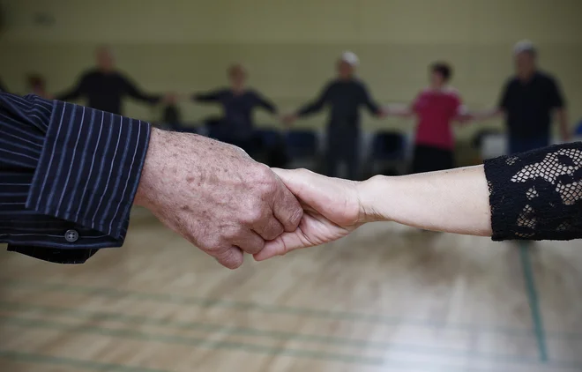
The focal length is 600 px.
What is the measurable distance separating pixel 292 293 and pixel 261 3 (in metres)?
7.43

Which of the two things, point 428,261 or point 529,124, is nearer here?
point 428,261

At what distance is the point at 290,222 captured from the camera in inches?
66.8

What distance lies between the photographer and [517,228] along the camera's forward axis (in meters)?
1.26

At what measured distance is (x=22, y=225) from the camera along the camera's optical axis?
116 cm

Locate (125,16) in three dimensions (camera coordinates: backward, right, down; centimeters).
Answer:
(-1058, -294, -302)

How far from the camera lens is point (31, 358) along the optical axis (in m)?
2.75

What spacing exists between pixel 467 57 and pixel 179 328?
7.81 m

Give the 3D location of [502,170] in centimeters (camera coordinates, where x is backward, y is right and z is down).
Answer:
(-129, 46, -3)

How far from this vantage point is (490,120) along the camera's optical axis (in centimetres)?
945

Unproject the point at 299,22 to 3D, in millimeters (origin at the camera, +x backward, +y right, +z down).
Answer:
(-10031, 141, -2756)

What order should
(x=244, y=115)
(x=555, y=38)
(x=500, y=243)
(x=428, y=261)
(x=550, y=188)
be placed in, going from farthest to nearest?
1. (x=555, y=38)
2. (x=244, y=115)
3. (x=500, y=243)
4. (x=428, y=261)
5. (x=550, y=188)

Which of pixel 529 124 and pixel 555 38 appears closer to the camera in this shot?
pixel 529 124

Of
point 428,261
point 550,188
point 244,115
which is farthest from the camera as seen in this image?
point 244,115

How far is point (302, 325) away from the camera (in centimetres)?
325

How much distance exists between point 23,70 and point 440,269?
911 centimetres

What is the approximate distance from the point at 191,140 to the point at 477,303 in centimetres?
283

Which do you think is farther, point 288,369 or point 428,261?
point 428,261

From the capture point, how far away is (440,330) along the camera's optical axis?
3227 mm

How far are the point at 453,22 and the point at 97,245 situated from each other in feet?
30.9

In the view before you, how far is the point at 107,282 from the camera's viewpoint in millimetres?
3980

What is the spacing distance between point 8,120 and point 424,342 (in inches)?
96.7

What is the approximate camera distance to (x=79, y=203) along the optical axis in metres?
1.15
